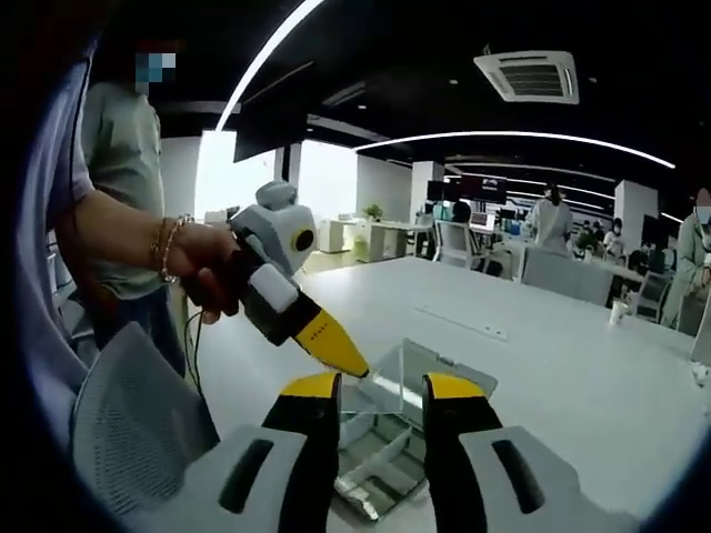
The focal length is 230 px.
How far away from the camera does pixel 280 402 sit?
7.6cm

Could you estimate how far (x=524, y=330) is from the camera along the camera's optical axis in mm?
534

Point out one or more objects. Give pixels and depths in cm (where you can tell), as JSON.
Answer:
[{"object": "white table", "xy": [554, 366], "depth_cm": 36.0}, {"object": "box", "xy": [383, 461], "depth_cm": 17.3}, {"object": "person", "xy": [122, 178]}]

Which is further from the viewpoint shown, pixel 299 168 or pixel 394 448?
pixel 299 168

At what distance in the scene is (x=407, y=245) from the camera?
4710 millimetres

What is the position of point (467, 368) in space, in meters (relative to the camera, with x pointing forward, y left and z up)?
(0.290, -0.133, -0.138)

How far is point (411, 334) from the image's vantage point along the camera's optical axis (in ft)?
1.717

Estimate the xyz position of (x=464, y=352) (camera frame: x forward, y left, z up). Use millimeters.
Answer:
(451, -197, -176)

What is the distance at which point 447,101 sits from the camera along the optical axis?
2.622m

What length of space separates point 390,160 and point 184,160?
487.1cm

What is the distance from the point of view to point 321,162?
15.489 feet

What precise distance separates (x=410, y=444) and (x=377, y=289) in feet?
2.035

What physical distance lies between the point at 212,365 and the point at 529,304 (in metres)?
0.951

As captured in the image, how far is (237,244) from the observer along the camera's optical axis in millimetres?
167

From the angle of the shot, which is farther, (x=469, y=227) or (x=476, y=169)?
(x=476, y=169)

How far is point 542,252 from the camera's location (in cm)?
92.1

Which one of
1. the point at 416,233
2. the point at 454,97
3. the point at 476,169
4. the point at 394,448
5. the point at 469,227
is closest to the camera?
the point at 394,448

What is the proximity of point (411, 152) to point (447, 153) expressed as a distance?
93.4 centimetres
